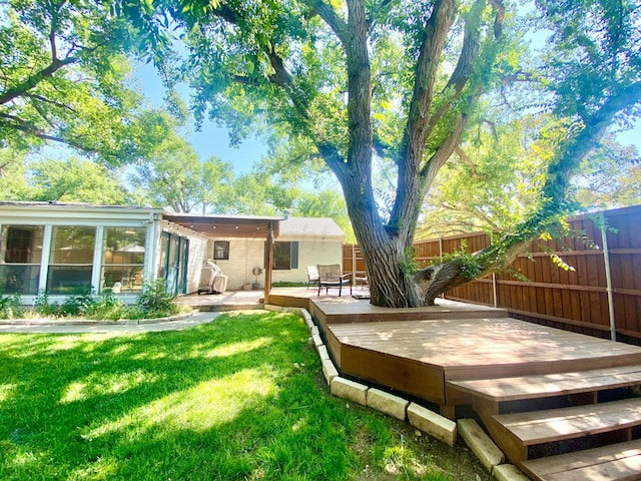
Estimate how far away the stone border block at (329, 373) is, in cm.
327.3
